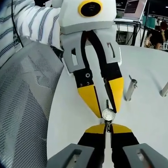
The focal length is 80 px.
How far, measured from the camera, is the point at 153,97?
16.9 centimetres

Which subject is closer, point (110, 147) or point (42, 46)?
point (110, 147)

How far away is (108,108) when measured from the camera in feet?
0.36

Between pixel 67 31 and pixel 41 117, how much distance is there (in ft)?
0.69

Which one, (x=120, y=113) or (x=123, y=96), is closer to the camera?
(x=120, y=113)

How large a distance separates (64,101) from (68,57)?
0.447 ft

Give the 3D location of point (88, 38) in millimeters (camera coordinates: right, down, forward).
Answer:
(4, -75, 123)

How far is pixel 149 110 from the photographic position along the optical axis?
150 millimetres

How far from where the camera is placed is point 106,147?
120 millimetres

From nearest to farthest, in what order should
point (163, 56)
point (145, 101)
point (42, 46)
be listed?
point (145, 101) → point (42, 46) → point (163, 56)

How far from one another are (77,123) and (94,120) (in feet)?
0.12

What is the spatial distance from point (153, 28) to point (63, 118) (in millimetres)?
1919

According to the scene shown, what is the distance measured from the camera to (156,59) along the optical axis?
309mm

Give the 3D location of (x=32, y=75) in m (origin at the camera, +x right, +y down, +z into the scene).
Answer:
(-0.158, -0.026, 0.217)

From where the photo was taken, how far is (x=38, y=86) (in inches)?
8.91

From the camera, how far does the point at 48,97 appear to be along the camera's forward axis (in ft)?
0.80

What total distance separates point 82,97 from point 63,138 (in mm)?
114

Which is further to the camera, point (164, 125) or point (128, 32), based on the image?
point (128, 32)

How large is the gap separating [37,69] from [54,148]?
0.720ft

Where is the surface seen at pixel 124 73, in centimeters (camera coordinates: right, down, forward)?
(13.5, -3.8, 25.6)

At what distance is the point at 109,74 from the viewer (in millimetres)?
103

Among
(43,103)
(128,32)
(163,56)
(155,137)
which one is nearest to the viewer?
(155,137)

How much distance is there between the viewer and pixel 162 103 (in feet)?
0.49
